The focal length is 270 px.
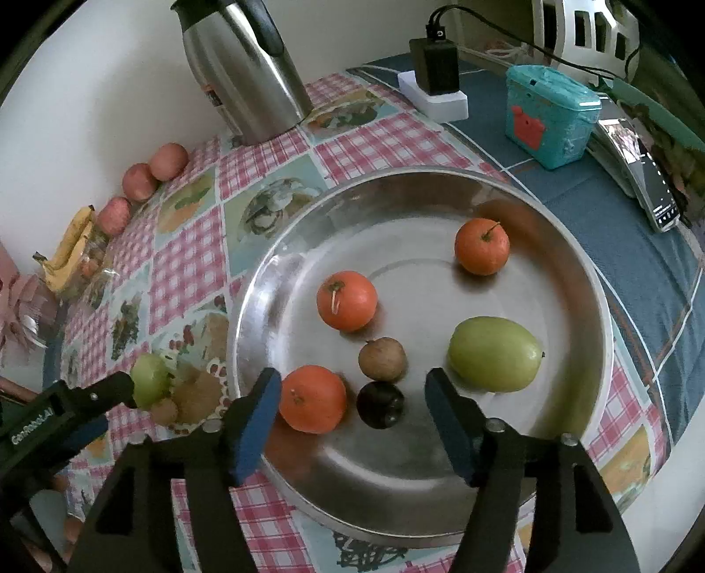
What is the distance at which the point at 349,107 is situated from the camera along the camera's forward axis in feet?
0.948

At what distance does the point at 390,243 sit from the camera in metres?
0.190

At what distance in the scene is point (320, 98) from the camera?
33.1 cm

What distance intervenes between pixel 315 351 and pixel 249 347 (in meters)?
0.043

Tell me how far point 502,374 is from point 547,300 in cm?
7.1

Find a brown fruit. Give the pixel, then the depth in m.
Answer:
(383, 359), 0.139 m

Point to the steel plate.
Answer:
(440,176)

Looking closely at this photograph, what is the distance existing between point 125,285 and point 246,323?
287 mm

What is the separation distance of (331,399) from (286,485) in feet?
0.179

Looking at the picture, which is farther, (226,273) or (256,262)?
(226,273)

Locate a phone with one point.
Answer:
[657,189]

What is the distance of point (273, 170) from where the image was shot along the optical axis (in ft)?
0.883

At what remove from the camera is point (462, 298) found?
0.163 meters

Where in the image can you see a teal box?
(551,115)

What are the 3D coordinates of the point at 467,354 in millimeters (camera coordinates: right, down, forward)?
(56, 25, 121)

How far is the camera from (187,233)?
27.5 cm

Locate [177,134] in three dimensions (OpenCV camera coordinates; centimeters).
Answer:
(-32.2, -31.2, 35.1)

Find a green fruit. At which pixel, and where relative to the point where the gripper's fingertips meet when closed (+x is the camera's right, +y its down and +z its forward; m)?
(495, 354), offset (0.066, -0.013, -0.018)

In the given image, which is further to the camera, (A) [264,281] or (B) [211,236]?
(B) [211,236]

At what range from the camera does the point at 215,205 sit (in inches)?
10.93

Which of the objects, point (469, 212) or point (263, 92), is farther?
point (263, 92)

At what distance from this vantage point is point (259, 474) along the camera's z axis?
0.494ft

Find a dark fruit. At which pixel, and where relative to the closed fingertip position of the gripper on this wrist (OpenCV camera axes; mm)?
(380, 404), offset (14, 16, 3)
